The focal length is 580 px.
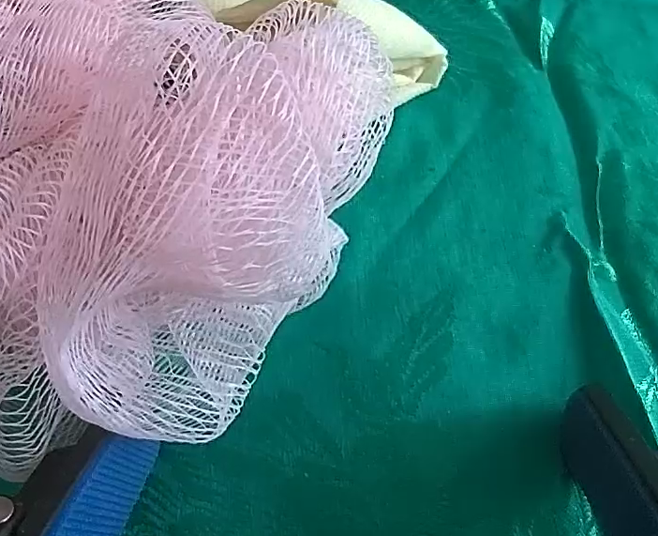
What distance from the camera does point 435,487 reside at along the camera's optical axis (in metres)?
0.110

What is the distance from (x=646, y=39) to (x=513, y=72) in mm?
70

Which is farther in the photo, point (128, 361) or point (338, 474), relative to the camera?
point (338, 474)

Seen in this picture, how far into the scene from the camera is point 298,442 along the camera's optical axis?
118 mm

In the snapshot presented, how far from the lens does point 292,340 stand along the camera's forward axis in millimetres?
132

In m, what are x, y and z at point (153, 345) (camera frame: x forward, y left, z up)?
(0.084, 0.026, -0.012)

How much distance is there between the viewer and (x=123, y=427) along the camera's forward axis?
0.271ft

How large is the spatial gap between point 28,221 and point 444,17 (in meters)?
0.175

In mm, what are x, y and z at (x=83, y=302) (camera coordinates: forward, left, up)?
(75, 34, -5)

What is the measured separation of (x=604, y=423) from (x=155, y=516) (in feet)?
0.296

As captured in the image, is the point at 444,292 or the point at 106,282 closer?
the point at 106,282

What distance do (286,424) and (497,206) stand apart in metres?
0.079

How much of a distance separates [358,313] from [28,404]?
0.076 m

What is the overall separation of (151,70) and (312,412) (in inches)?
3.03

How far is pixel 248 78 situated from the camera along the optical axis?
7.8 cm

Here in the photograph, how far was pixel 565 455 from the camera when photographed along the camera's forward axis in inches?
4.32

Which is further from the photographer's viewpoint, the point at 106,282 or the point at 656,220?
the point at 656,220

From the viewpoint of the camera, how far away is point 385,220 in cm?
15.0

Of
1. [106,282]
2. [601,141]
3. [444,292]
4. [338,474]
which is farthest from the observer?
[601,141]

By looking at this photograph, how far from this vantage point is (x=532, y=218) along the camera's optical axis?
148mm

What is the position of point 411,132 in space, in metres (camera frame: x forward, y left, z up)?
(0.168, -0.025, 0.040)

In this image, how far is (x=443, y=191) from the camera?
155 millimetres

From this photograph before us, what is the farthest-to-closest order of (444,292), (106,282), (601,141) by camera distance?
(601,141), (444,292), (106,282)
